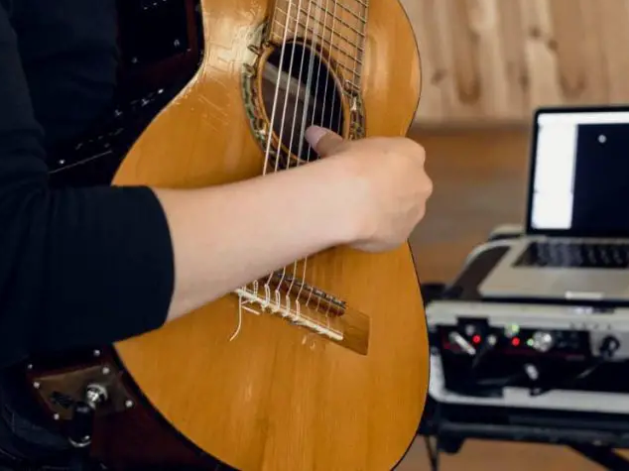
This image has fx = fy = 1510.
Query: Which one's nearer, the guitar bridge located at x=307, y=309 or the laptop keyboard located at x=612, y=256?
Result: The guitar bridge.
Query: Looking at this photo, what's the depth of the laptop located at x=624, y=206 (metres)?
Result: 2.332 m.
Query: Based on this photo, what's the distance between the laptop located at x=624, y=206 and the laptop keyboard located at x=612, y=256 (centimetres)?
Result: 13.5 cm.
